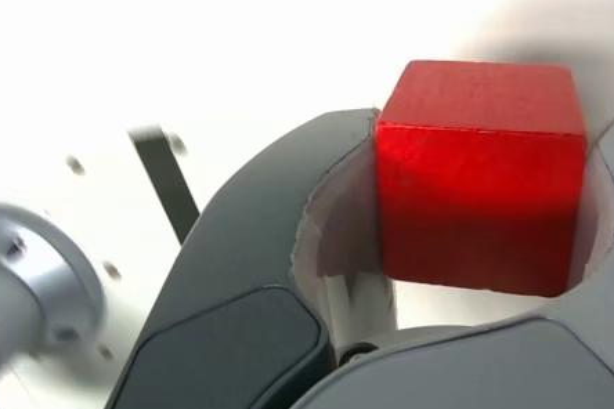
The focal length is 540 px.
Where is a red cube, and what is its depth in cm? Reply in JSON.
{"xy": [480, 144], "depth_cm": 10.1}
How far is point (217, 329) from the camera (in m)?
0.072
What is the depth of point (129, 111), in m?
0.261
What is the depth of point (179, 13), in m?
0.235
